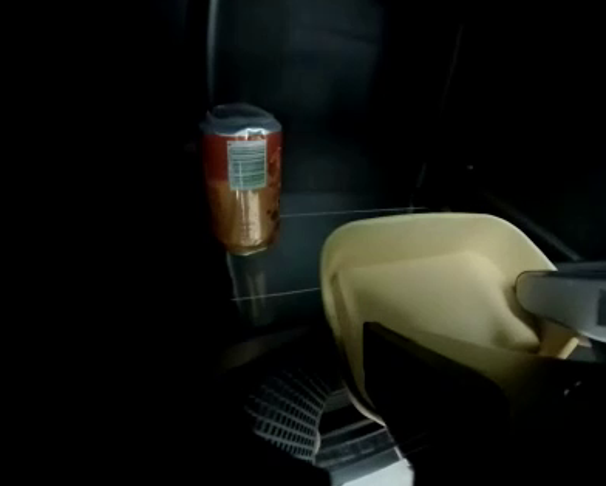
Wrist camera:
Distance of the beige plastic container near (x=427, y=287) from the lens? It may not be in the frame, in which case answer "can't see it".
It's 146 millimetres away.
